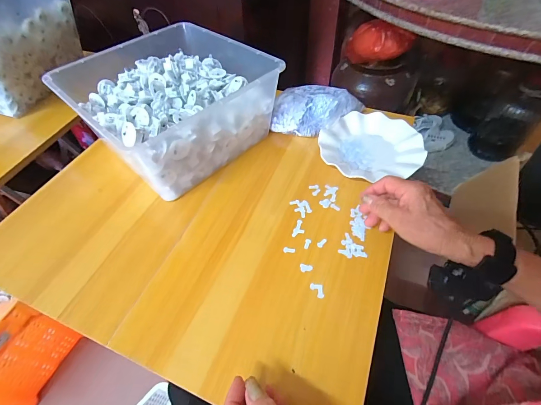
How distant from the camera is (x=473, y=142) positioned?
109.4 cm

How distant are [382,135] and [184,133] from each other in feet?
1.231

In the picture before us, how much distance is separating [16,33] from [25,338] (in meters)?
0.657

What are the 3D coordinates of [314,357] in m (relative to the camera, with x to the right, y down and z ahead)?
(0.050, 0.179, 0.335)

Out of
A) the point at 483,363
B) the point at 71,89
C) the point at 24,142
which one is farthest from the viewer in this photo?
the point at 24,142

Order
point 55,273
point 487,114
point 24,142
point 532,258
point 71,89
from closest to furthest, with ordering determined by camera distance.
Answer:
point 532,258, point 55,273, point 71,89, point 24,142, point 487,114

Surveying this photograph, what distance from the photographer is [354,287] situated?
0.386 meters

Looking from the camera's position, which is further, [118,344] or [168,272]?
[168,272]

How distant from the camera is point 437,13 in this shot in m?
0.728

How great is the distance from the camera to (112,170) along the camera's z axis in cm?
54.2

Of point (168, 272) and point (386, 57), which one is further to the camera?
point (386, 57)

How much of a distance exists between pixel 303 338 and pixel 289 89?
47.5 centimetres

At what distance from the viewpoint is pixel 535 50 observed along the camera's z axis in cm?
66.1

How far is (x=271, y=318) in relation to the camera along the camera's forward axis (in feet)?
1.174

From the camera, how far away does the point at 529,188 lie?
592 millimetres

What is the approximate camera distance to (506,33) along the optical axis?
26.14 inches

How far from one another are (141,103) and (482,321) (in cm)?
69.0

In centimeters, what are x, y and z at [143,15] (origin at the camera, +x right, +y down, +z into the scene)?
(-33.8, -49.8, 77.2)

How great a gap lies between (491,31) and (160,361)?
3.056 feet

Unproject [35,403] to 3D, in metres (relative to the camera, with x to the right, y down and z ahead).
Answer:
(-0.598, 0.512, 0.738)

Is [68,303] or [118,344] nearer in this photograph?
[118,344]

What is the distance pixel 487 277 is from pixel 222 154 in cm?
40.7

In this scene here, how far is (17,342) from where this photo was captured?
0.648 metres
